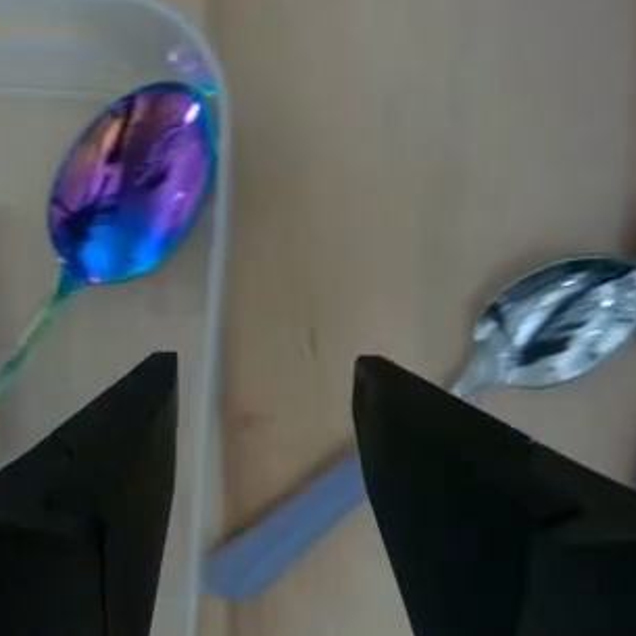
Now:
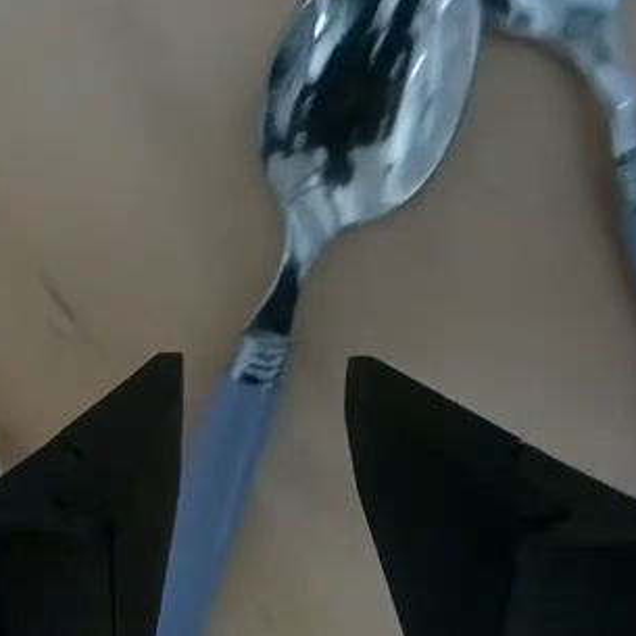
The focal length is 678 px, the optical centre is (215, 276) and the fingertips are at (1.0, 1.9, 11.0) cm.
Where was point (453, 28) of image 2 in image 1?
[624, 322]
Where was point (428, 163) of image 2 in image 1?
[569, 374]
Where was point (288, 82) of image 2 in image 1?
[526, 301]
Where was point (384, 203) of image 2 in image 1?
[539, 381]
